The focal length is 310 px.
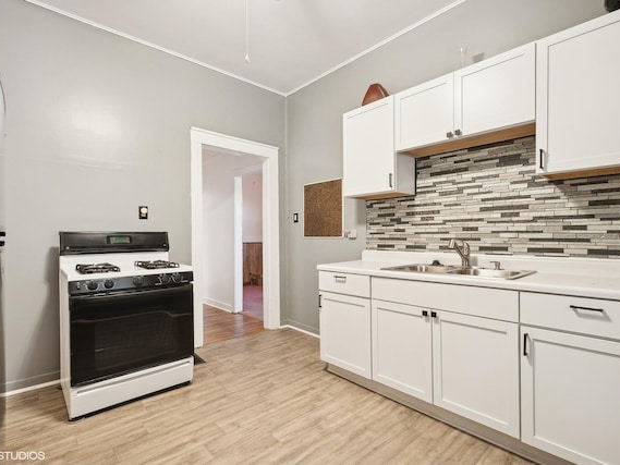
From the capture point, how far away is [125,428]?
1.81m

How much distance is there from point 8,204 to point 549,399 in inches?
134

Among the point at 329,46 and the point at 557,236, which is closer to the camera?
the point at 557,236

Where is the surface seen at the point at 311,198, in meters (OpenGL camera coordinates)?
(0.01, 0.38, -3.53)

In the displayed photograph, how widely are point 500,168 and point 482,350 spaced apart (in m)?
1.22

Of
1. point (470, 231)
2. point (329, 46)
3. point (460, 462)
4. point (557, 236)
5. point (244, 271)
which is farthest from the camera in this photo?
point (244, 271)

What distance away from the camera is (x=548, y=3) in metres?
1.98

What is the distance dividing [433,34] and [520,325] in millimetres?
2254

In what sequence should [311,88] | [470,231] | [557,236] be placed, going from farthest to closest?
1. [311,88]
2. [470,231]
3. [557,236]

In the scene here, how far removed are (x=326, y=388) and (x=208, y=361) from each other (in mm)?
1136

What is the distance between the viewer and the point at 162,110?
9.41 ft

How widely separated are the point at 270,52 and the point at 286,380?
9.59ft

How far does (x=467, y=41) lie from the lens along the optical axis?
2323 millimetres

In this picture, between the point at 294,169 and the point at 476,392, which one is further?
the point at 294,169

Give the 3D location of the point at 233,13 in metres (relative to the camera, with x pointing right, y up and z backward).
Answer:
(-0.60, 1.70, -2.43)

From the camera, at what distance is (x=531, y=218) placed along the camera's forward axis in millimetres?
2018

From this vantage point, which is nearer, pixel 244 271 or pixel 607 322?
pixel 607 322

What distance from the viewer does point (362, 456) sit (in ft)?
5.22

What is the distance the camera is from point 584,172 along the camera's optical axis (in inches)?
68.7

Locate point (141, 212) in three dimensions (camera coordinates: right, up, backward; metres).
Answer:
(-1.49, 0.17, -2.73)

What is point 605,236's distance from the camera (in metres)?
1.77

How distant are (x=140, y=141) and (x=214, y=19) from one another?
3.90 feet

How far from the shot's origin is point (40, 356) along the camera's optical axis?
2.29 meters
